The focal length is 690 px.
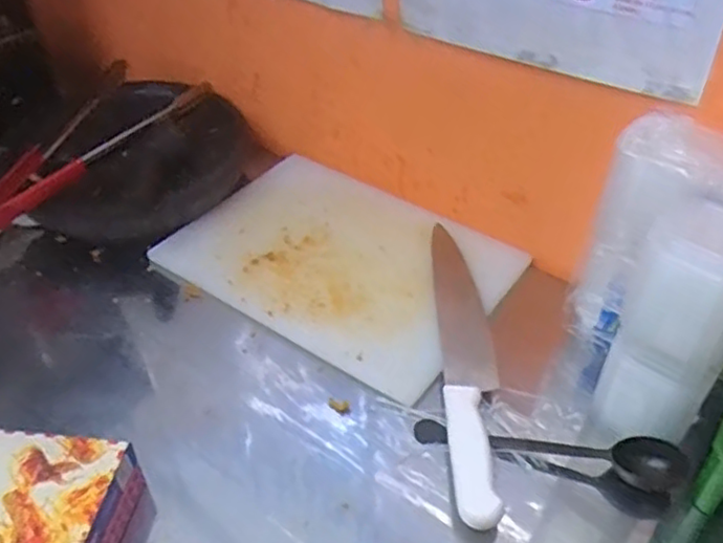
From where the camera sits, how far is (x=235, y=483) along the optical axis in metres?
0.565

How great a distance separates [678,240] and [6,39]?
0.849 metres

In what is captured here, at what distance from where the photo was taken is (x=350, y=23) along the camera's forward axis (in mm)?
754

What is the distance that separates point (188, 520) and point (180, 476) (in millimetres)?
41

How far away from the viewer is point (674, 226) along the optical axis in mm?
483

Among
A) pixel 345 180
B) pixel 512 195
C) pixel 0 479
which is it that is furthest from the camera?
pixel 345 180

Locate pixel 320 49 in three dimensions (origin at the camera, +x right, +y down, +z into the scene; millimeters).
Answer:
(-47, -254, 792)

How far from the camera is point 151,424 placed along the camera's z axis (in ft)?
2.018

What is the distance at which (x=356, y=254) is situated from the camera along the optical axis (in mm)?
750

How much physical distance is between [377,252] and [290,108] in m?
0.237

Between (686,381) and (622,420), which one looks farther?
(622,420)

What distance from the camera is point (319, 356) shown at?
0.648m

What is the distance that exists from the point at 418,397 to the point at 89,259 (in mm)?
385

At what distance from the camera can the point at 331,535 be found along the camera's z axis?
1.741 feet

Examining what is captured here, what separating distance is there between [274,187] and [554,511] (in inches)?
19.02

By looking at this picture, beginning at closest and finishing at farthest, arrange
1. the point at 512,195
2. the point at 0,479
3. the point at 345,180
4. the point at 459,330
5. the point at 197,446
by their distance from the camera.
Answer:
the point at 0,479 < the point at 197,446 < the point at 459,330 < the point at 512,195 < the point at 345,180

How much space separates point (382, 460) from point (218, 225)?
341 mm

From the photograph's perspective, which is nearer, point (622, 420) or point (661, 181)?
point (661, 181)

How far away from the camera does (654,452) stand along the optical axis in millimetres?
566

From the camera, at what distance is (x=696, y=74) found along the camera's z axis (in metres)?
0.551

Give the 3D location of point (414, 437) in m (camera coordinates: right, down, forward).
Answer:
(0.046, 0.144, 0.598)

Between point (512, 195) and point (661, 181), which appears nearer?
point (661, 181)

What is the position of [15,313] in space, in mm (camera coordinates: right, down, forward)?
(-376, 46, 750)
